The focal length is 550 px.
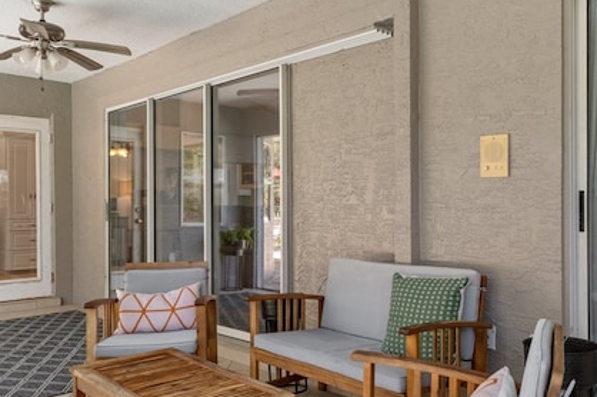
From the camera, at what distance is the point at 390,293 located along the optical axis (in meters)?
3.06

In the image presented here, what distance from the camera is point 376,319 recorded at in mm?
3103

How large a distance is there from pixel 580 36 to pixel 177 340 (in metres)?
2.75

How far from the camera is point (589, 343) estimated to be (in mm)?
2191

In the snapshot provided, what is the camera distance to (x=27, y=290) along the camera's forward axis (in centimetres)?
659

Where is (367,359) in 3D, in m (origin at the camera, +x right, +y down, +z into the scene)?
(0.27, 0.61, 2.08)

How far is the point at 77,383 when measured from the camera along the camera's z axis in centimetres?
244

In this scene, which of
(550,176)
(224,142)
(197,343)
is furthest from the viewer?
(224,142)

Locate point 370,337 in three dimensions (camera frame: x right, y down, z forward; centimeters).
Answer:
(41, 80, 311)

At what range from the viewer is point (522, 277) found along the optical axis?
273cm

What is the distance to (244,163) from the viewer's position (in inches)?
178

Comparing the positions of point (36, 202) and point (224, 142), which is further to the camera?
point (36, 202)

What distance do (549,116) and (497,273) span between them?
0.84m

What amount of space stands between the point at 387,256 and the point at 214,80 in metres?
2.29

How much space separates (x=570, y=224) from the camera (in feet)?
8.48

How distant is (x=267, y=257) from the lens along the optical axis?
4.32m

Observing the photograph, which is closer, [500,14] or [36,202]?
[500,14]

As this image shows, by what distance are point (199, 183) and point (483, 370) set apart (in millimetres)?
3167

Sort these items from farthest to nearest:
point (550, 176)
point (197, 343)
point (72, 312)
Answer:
point (72, 312) > point (197, 343) > point (550, 176)

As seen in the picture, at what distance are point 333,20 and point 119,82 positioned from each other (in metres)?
3.19

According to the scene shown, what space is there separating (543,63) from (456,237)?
1007mm

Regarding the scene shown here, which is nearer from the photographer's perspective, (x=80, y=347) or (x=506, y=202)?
(x=506, y=202)

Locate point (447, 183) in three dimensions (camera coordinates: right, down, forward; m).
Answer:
(0.84, -0.08, 3.06)
